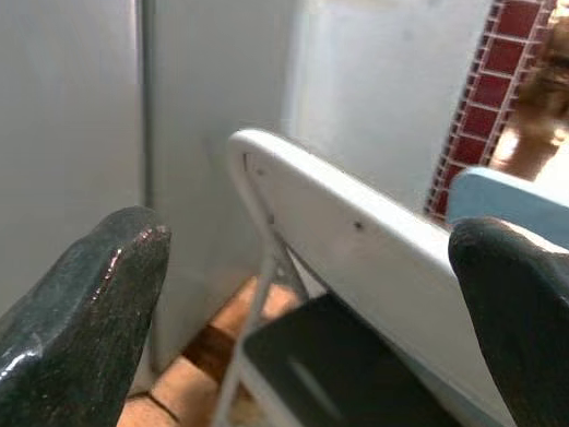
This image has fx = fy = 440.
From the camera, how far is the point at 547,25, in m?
Around 0.570 m.
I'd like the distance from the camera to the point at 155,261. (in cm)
Looks like 8.8 cm.
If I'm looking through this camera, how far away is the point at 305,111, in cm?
It's roughly 83.4 cm from the lens.
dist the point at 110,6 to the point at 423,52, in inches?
Best guess: 18.2 in.
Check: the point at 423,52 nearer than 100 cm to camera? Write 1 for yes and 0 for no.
1
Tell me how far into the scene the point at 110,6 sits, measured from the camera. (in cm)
Approximately 43.4 cm.
